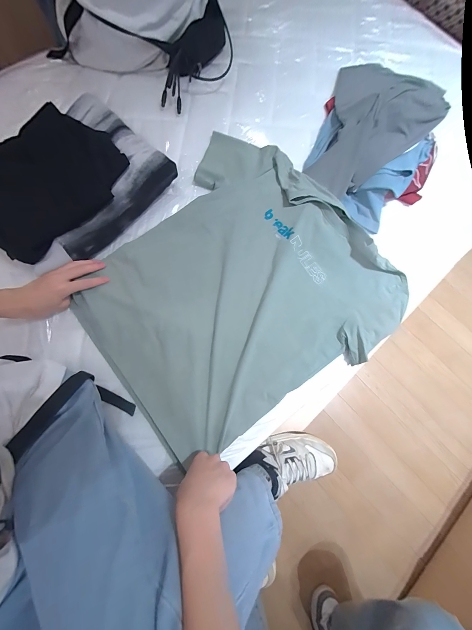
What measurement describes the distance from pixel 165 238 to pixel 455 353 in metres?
1.179

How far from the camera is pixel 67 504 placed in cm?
30.4

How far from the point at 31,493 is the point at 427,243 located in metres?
1.055

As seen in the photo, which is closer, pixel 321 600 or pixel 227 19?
pixel 227 19

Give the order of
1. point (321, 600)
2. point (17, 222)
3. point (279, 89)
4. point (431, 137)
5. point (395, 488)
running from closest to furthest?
point (17, 222) → point (431, 137) → point (279, 89) → point (321, 600) → point (395, 488)

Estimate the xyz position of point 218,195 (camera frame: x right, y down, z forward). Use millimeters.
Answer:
(-38, -256, 542)

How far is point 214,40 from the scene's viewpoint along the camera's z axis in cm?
61.2

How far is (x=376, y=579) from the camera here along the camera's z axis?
76.6cm

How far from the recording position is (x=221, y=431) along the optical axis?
0.453 metres

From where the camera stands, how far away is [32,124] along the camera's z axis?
1.658 feet

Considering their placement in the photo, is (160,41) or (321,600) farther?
(321,600)

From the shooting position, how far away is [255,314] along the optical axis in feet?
1.616

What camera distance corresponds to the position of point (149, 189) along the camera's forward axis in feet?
1.662

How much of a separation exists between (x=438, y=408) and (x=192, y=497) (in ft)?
3.303

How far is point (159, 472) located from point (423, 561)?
98.7cm

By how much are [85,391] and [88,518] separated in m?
0.189

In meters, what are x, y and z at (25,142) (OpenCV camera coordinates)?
(-0.419, -0.344, 0.503)

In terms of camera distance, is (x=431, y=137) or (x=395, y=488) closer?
(x=431, y=137)

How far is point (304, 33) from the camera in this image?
0.652 metres

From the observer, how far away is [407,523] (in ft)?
2.743

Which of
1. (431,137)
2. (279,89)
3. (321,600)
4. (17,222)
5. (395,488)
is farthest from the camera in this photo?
(395,488)

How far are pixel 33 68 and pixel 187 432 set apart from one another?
3.042 ft

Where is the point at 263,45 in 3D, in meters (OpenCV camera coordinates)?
(0.070, -0.680, 0.639)
